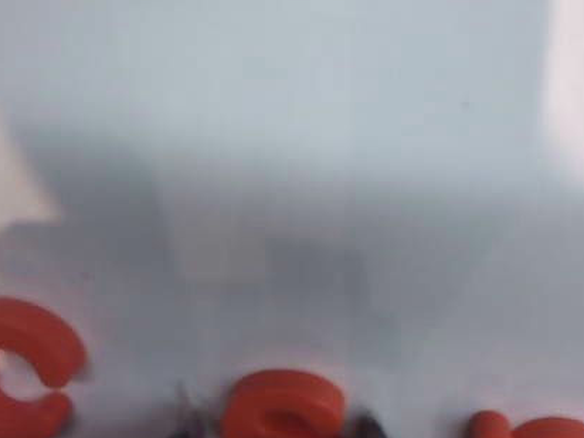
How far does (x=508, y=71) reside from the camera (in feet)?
0.267

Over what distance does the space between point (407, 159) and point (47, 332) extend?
0.060 metres

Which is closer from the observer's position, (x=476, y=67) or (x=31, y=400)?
(x=476, y=67)

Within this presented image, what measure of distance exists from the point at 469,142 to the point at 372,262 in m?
0.022

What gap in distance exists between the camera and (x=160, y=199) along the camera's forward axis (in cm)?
9.5

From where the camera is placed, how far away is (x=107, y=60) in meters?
0.089

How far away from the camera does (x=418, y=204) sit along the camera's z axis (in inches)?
3.52

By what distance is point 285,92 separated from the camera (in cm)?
8.7

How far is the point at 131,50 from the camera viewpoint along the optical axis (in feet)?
0.287

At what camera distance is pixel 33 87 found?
0.091 m

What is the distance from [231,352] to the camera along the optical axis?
4.02 inches

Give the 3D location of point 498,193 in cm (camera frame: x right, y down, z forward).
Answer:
(2.8, -0.3, 8.7)

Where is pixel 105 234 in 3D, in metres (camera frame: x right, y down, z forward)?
(-0.027, 0.002, 0.098)

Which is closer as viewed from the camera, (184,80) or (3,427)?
(184,80)

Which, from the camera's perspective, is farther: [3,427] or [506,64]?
[3,427]

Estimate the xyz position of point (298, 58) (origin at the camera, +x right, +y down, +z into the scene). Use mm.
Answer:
(1, -21, 85)

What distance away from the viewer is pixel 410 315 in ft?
0.313

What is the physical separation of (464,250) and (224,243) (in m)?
0.035

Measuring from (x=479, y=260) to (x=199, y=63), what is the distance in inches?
1.88
